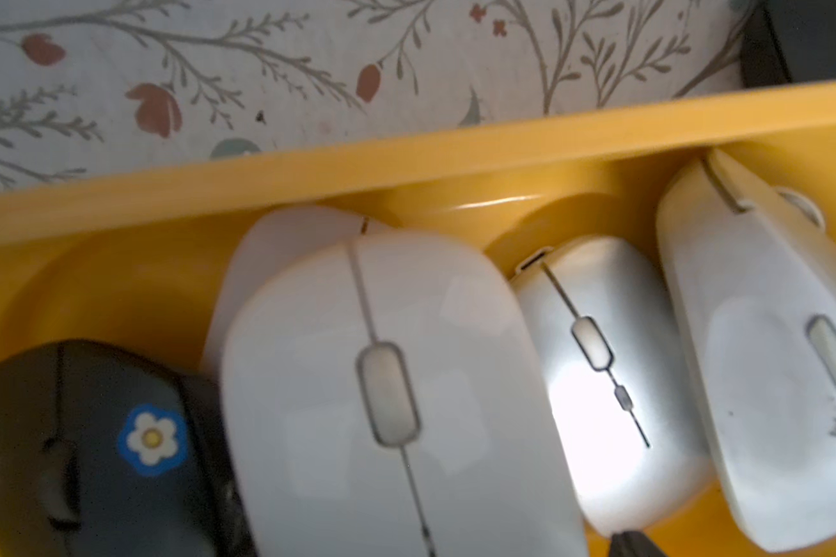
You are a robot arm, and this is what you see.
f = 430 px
[request] If the column index for the white mouse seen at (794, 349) were accidentally copied from the mice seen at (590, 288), would it be too small or too large, with columns numbered left to right?
[reply] too small
[request] If the picture were mirrored horizontally, on which side of the mice would the white mouse show up, left or right?
[reply] left
